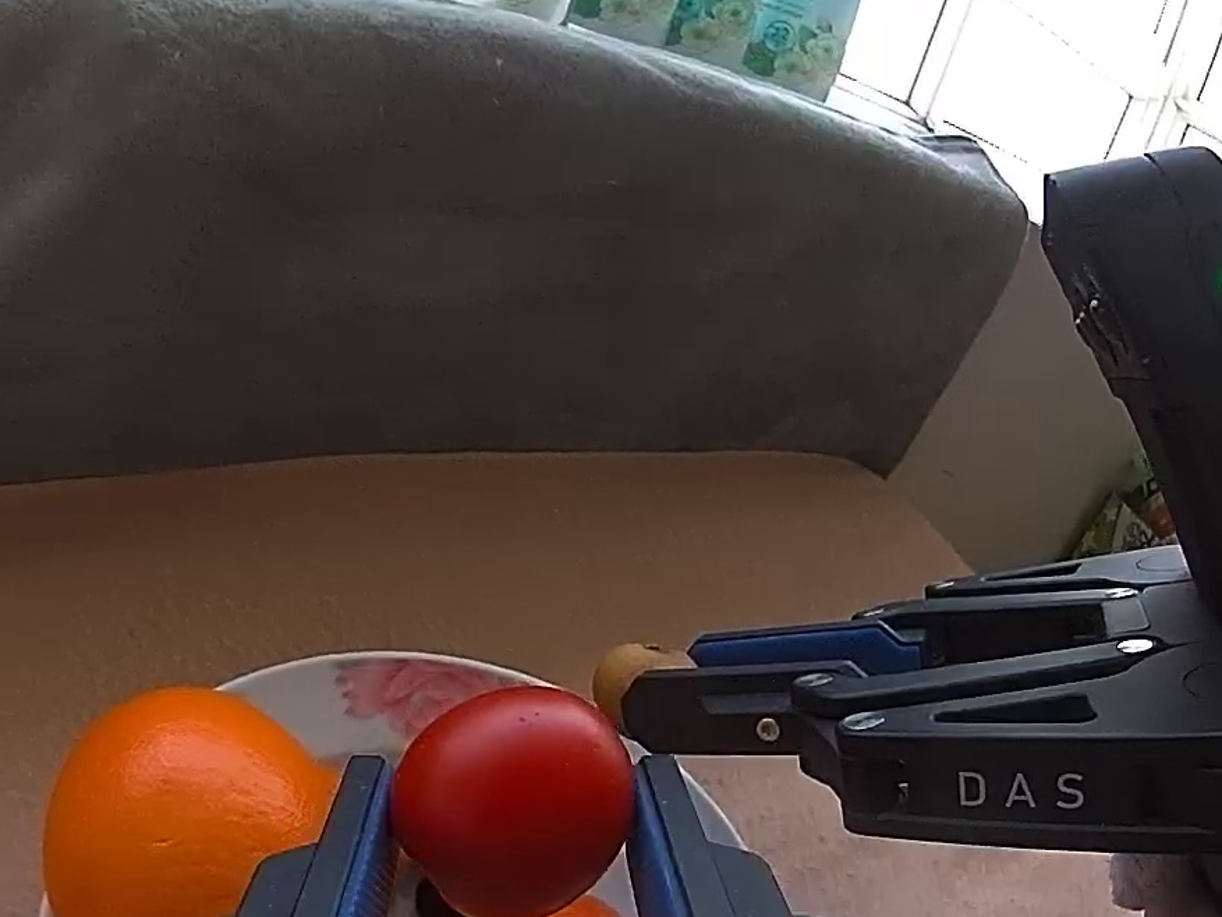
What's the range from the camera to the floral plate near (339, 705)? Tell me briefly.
In this image, the depth of the floral plate near (339, 705) is roughly 9 in.
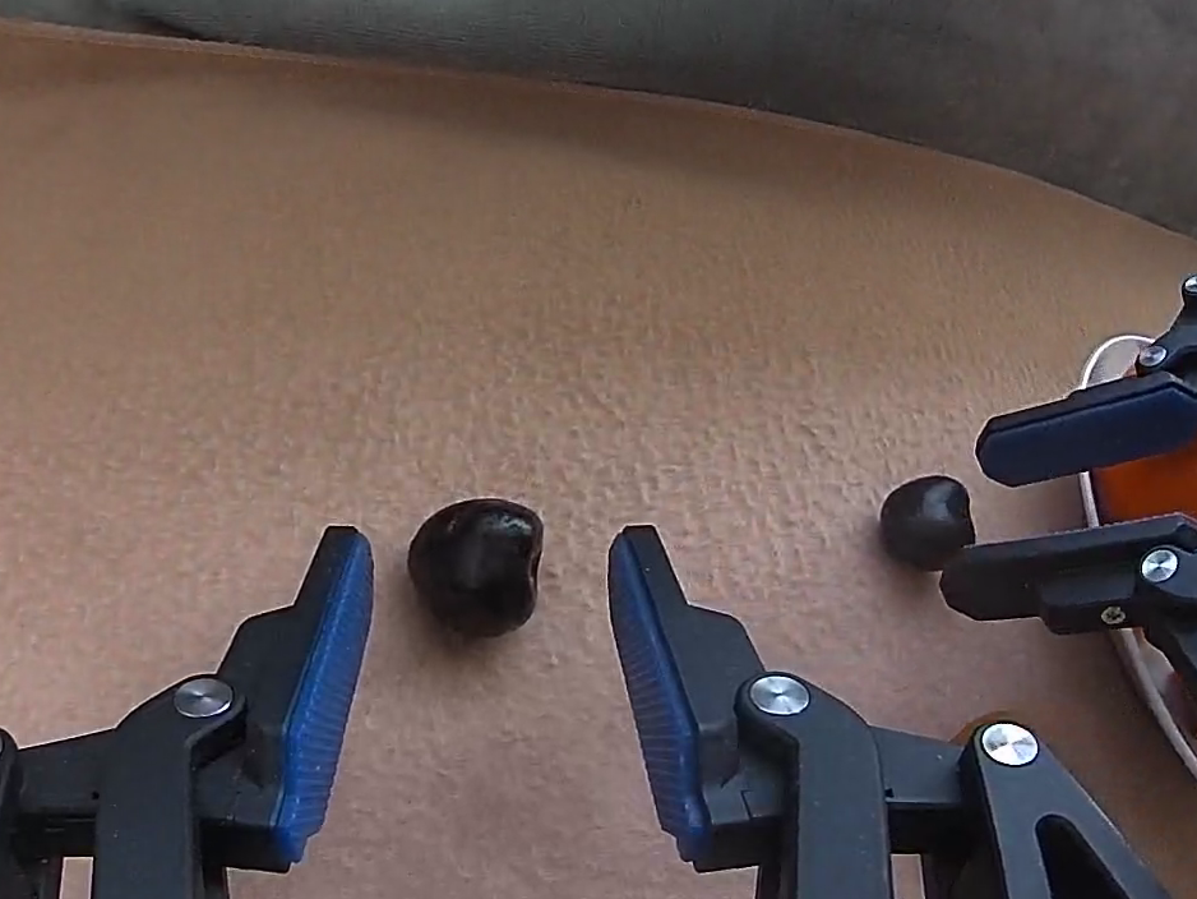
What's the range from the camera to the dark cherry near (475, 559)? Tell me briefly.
In this image, the depth of the dark cherry near (475, 559) is roughly 5 in.
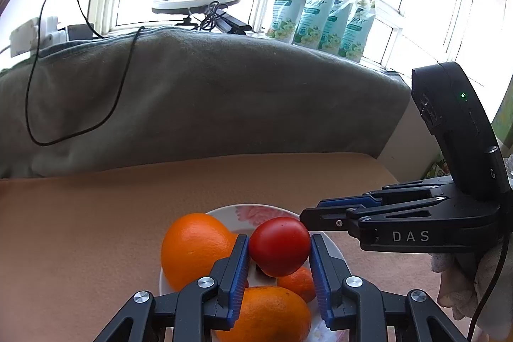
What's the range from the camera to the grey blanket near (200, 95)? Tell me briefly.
In this image, the depth of the grey blanket near (200, 95) is roughly 9 in.
